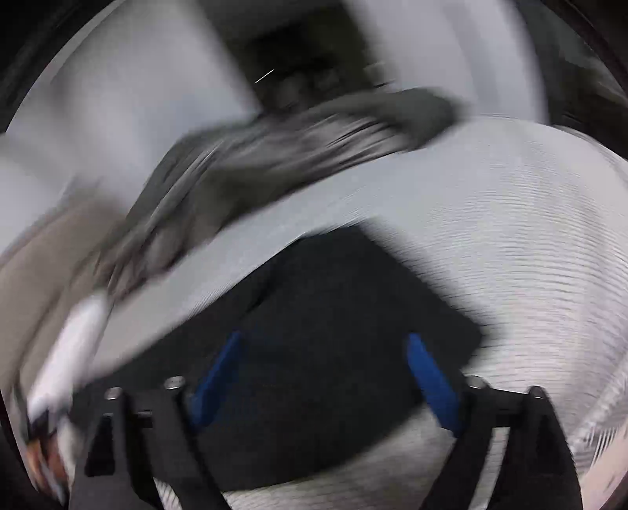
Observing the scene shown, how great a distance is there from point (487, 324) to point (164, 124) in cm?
226.0

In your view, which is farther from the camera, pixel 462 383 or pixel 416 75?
pixel 416 75

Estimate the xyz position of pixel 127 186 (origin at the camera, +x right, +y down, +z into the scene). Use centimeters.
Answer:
(-183.2, -74.1, 161.6)

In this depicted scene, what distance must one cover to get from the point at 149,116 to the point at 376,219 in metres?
2.137

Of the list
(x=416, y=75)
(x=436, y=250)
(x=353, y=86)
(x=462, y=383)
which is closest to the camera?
(x=462, y=383)

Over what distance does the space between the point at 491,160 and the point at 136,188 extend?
249.9 cm

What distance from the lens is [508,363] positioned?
134 millimetres

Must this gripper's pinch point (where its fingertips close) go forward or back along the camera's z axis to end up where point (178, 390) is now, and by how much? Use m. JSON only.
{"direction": "back", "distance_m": 0.063}

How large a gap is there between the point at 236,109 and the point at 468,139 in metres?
1.643

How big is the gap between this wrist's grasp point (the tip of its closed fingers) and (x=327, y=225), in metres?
0.343

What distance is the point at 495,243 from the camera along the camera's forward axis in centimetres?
23.0

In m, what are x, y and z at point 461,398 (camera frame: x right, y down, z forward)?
(0.049, 0.046, 0.063)

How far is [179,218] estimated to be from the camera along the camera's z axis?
0.693 meters

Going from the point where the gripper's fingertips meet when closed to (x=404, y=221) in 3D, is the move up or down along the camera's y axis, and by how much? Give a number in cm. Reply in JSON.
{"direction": "up", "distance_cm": 10.5}

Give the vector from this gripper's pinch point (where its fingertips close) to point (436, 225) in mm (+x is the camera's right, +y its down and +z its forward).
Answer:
(162, -92, 181)

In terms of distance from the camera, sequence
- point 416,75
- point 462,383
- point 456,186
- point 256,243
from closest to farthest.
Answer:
point 462,383 < point 456,186 < point 256,243 < point 416,75

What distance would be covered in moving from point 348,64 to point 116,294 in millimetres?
4228

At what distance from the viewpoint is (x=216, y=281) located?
0.487m

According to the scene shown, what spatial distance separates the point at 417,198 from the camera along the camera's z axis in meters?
0.391

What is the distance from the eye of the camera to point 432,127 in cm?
58.5

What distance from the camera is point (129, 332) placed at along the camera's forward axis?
495 mm

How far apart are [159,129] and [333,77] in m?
2.921

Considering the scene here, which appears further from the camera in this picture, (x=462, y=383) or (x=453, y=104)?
(x=453, y=104)

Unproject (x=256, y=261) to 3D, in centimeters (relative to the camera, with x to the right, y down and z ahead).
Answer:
(-13.3, -0.6, 47.2)

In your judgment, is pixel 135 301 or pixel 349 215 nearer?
pixel 349 215

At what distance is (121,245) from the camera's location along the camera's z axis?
647 mm

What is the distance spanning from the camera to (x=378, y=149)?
0.671 meters
